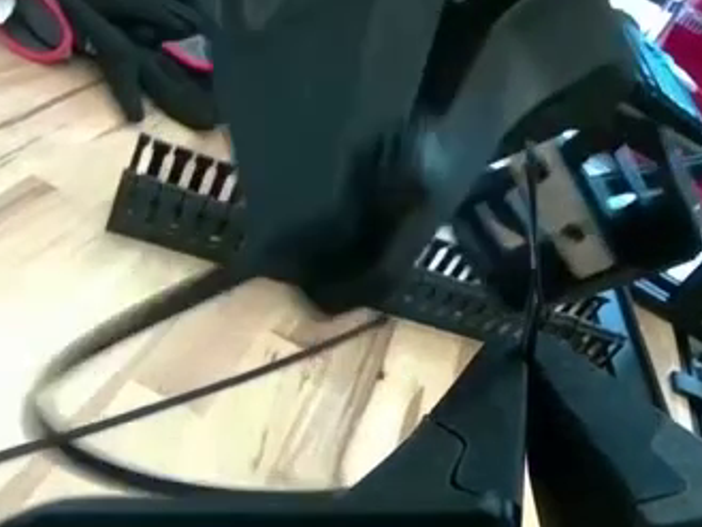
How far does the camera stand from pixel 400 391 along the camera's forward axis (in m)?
0.462

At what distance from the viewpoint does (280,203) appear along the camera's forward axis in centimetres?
7.7

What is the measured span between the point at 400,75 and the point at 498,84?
0.026 metres

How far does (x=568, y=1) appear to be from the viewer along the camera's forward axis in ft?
0.362

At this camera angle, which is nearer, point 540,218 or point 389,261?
point 389,261

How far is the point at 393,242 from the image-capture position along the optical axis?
2.80 inches

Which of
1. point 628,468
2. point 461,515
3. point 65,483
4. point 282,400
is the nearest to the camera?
point 461,515

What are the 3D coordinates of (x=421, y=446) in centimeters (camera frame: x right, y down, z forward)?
(0.7, 1.8, 6.8)

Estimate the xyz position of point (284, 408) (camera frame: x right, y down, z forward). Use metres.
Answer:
(-0.036, 0.084, 0.411)

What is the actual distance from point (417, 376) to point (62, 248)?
0.237 meters

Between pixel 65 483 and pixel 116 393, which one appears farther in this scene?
pixel 116 393

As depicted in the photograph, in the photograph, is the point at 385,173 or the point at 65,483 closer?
the point at 385,173

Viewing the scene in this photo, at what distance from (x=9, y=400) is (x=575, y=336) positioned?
1.318 feet

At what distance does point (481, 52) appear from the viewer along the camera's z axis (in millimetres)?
97

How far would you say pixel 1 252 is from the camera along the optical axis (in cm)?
41.0

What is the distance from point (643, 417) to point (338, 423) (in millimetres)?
358

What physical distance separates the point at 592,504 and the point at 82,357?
356mm

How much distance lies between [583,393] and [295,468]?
0.321 metres

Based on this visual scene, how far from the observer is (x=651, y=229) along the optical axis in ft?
0.533

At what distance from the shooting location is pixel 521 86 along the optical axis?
4.17 inches

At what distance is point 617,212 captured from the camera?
0.162m

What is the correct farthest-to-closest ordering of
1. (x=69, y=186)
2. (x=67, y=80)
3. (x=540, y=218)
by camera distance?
(x=67, y=80), (x=69, y=186), (x=540, y=218)

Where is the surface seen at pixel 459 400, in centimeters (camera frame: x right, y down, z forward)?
(1.3, 1.6, 7.9)
